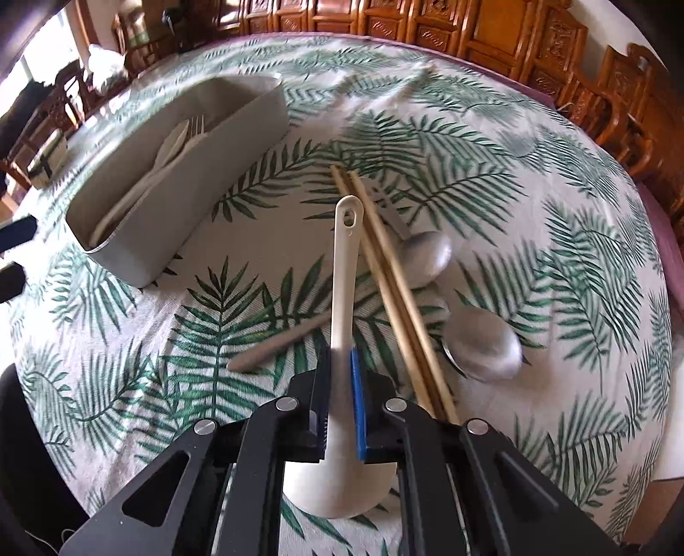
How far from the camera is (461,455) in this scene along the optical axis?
0.062 m

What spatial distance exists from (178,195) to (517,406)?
0.808 feet

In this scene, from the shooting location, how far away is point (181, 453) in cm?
5.3

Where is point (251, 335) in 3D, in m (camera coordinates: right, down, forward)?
(-0.049, 0.026, 0.139)

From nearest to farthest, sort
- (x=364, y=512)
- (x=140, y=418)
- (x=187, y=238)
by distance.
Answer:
(x=364, y=512) → (x=140, y=418) → (x=187, y=238)

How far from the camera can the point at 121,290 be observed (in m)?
0.150

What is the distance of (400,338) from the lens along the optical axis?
0.133 metres

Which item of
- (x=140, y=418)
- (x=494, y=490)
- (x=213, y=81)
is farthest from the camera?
(x=213, y=81)

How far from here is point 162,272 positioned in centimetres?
15.5

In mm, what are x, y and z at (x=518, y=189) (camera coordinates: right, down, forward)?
(161, -90, 186)

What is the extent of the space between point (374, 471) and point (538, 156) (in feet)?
1.109

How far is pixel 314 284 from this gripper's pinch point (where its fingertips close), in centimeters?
4.7

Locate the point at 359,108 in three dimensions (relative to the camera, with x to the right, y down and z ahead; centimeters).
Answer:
(2.0, -18.8, 22.9)

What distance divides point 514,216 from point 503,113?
0.705ft

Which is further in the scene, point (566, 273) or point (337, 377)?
point (566, 273)

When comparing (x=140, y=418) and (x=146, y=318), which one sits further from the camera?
(x=146, y=318)

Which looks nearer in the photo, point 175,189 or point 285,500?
point 285,500

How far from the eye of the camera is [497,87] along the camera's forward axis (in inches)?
11.55

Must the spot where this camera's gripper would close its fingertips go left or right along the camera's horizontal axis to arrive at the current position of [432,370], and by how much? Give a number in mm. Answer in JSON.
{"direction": "right", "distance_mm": 46}

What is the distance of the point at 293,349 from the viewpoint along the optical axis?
5.35 inches

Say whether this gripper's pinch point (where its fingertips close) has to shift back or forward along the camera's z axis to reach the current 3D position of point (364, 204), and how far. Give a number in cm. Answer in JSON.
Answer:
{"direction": "forward", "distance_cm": 3.6}

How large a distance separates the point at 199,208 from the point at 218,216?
16 mm

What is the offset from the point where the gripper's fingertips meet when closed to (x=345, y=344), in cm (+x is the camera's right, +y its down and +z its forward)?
(0.1, -1.1, -0.8)

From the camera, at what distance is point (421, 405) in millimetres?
119

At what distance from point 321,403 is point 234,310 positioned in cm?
8.7

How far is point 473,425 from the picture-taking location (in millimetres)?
66

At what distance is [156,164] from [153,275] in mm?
126
